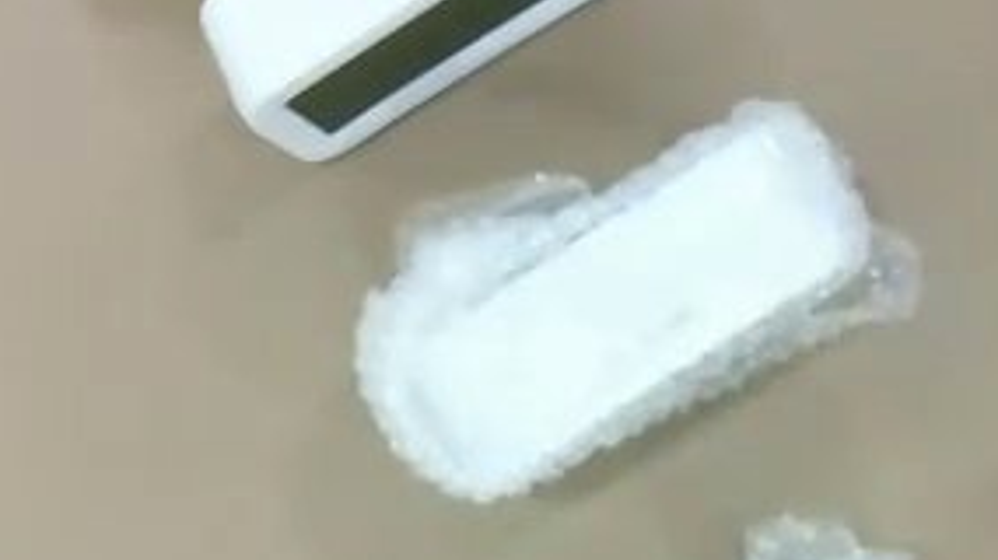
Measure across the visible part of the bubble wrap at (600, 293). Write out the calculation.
Physical size ≈ 15.4 cm
Opposite edges: (369, 400), (853, 177)
Apparent size = sqrt((853 - 369)^2 + (400 - 177)^2) = 533 px
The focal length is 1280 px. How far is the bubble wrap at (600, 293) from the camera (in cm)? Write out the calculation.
Distance from the camera = focal length * physical size / apparent size = 1280 * 15.4 / 533 = 37.0 cm
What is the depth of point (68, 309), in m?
0.49
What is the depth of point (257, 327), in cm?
47.3
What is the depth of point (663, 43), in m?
0.44
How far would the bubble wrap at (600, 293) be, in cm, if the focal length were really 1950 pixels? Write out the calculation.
Distance from the camera = focal length * physical size / apparent size = 1950 * 15.4 / 533 = 56.3 cm
